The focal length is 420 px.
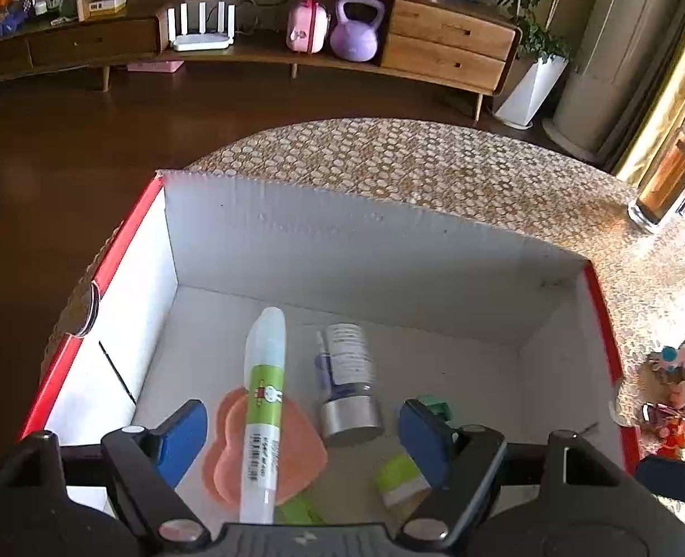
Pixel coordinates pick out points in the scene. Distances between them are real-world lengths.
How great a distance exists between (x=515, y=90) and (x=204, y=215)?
173.5 cm

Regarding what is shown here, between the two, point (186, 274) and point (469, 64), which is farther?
point (469, 64)

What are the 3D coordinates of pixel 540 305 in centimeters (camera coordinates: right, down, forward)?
(14.2, 1.7, 27.6)

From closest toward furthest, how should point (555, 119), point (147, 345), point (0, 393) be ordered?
1. point (147, 345)
2. point (0, 393)
3. point (555, 119)

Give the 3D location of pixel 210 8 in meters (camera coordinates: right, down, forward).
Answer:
(-0.490, -1.088, 1.353)

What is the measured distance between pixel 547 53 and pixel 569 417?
5.506 feet

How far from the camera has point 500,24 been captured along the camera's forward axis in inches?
51.68

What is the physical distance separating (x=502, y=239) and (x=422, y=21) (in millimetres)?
1432

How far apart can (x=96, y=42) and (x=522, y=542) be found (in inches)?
69.98

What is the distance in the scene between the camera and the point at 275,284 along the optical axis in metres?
0.289

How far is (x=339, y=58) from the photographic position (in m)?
1.451

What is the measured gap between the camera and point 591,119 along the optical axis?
155.2 centimetres

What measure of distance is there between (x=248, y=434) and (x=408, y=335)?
0.481 feet

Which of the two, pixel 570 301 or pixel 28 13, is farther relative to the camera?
pixel 28 13

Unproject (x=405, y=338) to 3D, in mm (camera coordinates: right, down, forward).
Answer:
(47, 43, 304)

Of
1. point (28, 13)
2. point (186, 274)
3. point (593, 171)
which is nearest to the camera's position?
point (186, 274)

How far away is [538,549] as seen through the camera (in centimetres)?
4.8

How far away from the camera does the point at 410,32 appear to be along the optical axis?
1.351 metres

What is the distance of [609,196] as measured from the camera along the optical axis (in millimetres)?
536

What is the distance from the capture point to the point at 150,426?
0.231m

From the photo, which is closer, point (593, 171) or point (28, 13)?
point (593, 171)

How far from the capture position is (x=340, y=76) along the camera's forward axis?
1690 mm

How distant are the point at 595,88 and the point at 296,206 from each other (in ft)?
6.109
